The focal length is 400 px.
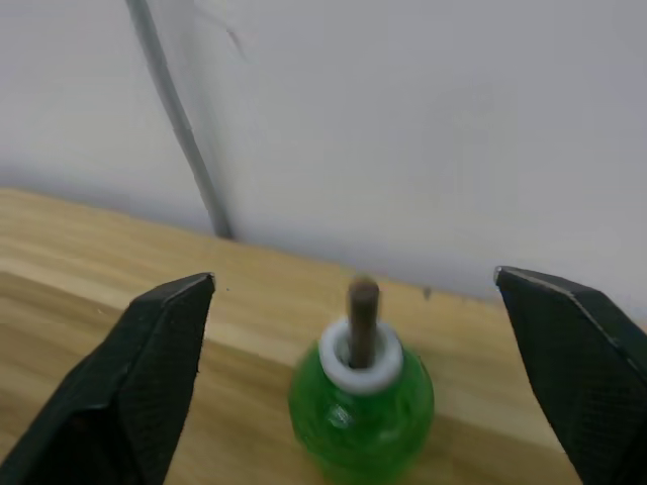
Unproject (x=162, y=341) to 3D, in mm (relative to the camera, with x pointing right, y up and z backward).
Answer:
(-29, -18, -70)

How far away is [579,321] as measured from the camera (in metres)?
0.07

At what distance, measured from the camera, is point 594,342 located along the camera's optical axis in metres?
0.07

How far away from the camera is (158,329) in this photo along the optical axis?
70 millimetres

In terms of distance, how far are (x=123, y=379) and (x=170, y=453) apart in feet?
0.07

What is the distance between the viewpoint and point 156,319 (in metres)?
0.07

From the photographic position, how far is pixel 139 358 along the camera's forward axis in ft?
0.21

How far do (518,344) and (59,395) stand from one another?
9.0cm

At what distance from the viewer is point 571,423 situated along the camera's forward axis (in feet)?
0.23

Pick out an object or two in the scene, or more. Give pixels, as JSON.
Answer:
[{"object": "white collar", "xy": [362, 380]}, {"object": "green liquid bottle", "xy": [361, 409]}]

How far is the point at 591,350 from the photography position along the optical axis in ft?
0.22

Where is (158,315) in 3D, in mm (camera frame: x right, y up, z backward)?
(-30, -13, -72)

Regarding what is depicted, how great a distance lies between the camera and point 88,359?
0.205ft
